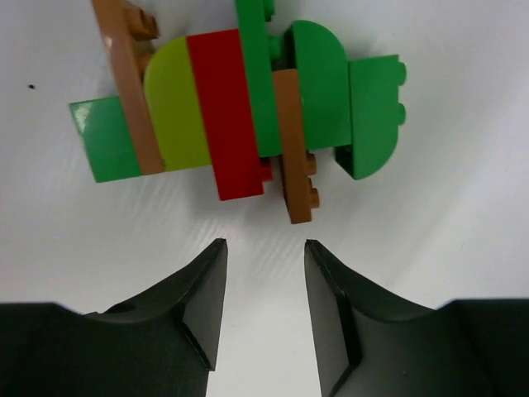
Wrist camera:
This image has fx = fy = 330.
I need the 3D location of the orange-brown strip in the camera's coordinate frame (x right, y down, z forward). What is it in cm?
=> (-5.1, -4.3, 11.6)
